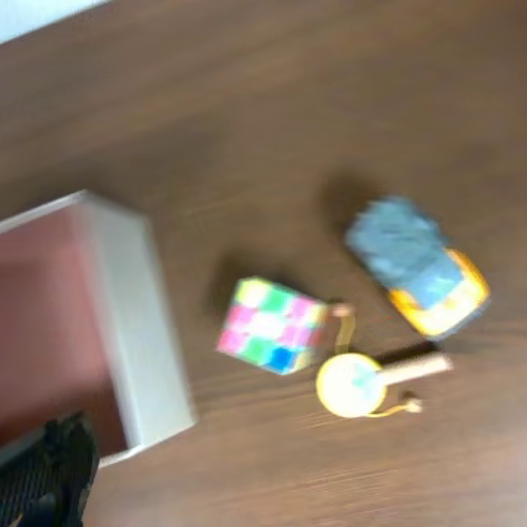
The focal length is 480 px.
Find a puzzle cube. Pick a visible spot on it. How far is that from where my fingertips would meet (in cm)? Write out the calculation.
Where the fingertips would meet: pixel (322, 436), depth ≈ 9.5 cm
Puzzle cube: pixel (274, 324), depth ≈ 34.4 cm
Ahead = object depth - fingertip depth = 34.4 - 9.5 = 24.9 cm
Right of the fingertips ≈ -3.5 cm
Down from the fingertips ≈ 1.0 cm
Straight-line distance = √(ahead² + right² + down²) = √(24.9² + (-3.5)² + 1.0²) = 25.2 cm
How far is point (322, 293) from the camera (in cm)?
39.9
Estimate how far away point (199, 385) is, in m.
0.408
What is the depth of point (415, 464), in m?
0.370
